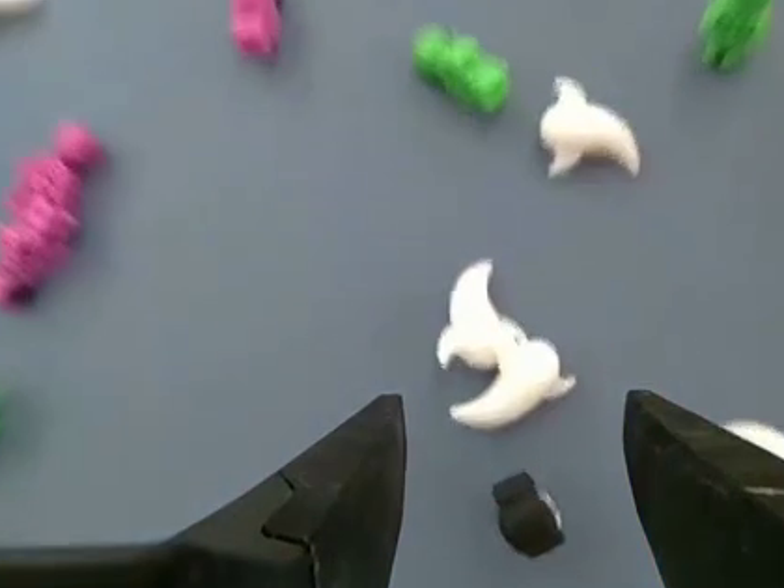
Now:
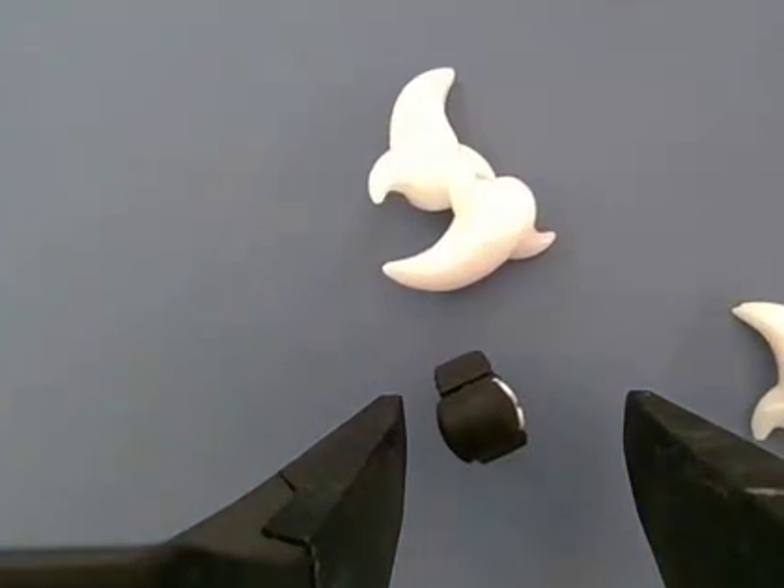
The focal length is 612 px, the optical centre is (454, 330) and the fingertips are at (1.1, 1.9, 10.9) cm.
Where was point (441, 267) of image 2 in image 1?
[491, 408]
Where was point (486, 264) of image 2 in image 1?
[525, 404]
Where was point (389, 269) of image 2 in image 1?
[453, 411]
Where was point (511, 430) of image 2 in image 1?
[551, 531]
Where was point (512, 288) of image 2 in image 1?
[547, 422]
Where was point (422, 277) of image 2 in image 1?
[477, 416]
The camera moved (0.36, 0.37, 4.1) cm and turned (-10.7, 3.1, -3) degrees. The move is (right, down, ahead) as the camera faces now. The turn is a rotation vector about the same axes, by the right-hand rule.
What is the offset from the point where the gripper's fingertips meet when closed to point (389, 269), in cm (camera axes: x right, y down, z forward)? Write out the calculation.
Match in image 1: (453, 411)
Lens distortion: small
With the camera's turn undone = (453, 411) rotated by (10.7, -3.1, 3) degrees = (419, 295)
Parallax in x = 419 - 389 = 30 px
Pixels from centre = 419 - 454 = -35 px
Depth = (focal length * move right - pixels from centre * move ahead) / parallax = (612 * 0.36 - (-35) * 4.1) / 30 = (220.32 - (-143.5)) / 30 = 363.82 / 30 = 12.1 cm
Right of the camera = (x - centre x) * depth / focal length = (389 - 454) * 12.1 / 612 = -1.3 cm
Down from the camera = (y - centre y) * depth / focal length = (269 - 330) * 12.1 / 612 = -1.2 cm
From the fingertips = (right, down, depth) - fingertips = (-1.3, -1.2, 12.1) - (1.1, 1.9, 10.9) = (-2.4, -3.1, 1.2) cm
Would the fingertips close on that exact spot? no
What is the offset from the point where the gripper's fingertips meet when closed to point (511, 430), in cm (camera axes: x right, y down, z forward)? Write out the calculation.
Match in image 1: (551, 531)
Lens distortion: small, but the shift is too small to rely on once the turn is undone
Estimated depth ~ 11.4 cm
Right of the camera = (x - centre x) * depth / focal length = (511 - 454) * 11.4 / 612 = 1.1 cm
Down from the camera = (y - centre y) * depth / focal length = (430 - 330) * 11.4 / 612 = 1.9 cm
From the fingertips = (right, down, depth) - fingertips = (1.1, 1.9, 11.4) - (1.1, 1.9, 10.9) = (0.0, 0.0, 0.5) cm
Would the fingertips close on that exact spot? yes
